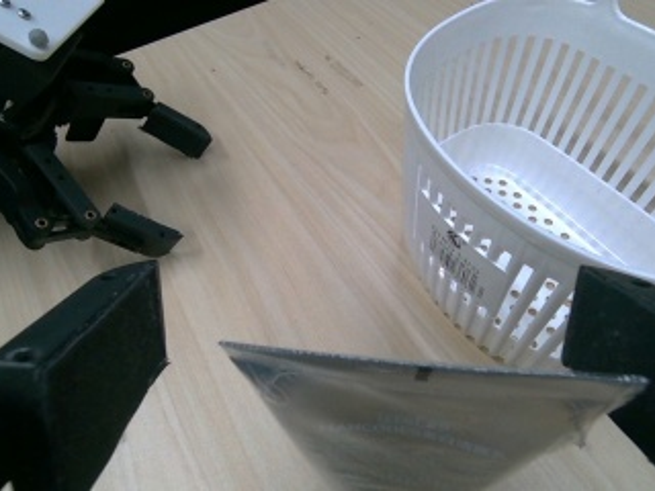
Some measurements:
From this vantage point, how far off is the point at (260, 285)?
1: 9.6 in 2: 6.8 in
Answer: 1
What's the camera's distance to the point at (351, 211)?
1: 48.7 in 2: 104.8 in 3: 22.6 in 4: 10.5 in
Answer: 4
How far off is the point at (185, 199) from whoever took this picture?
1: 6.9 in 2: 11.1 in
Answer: 2
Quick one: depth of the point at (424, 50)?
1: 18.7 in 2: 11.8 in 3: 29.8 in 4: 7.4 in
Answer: 4
